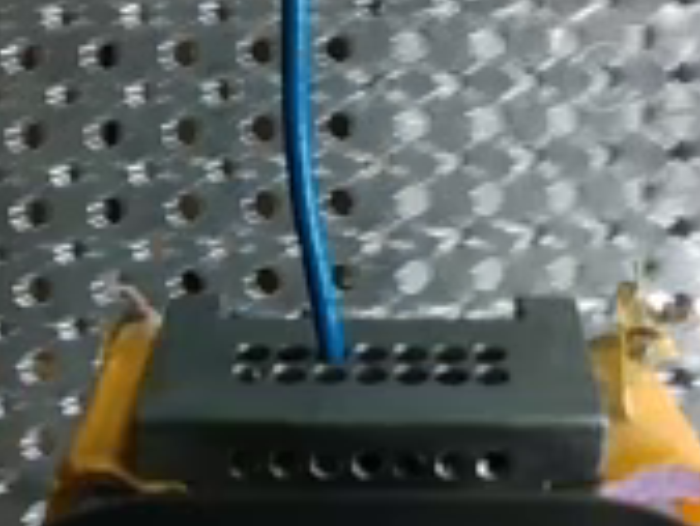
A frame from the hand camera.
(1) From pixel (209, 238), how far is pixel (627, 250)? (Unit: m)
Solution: 0.11
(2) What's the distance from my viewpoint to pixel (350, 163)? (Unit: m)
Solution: 0.32
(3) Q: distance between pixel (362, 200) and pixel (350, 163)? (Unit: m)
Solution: 0.01
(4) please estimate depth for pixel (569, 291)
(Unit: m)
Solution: 0.33
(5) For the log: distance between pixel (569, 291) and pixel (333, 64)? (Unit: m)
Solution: 0.09
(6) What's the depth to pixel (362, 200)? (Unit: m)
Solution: 0.33
